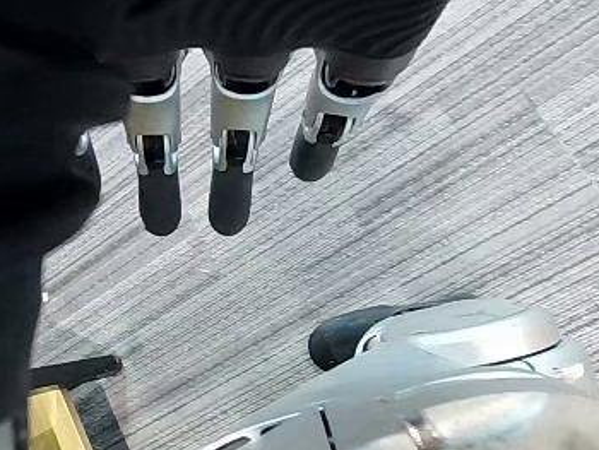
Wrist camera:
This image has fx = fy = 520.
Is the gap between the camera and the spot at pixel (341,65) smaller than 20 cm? yes
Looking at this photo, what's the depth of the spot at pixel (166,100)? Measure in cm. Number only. 12.9
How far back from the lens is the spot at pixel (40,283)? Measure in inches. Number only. 2.3
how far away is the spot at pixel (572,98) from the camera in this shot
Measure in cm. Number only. 52.6
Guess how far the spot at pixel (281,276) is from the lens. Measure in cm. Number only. 57.8
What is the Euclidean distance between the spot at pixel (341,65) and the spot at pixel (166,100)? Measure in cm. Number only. 4.4
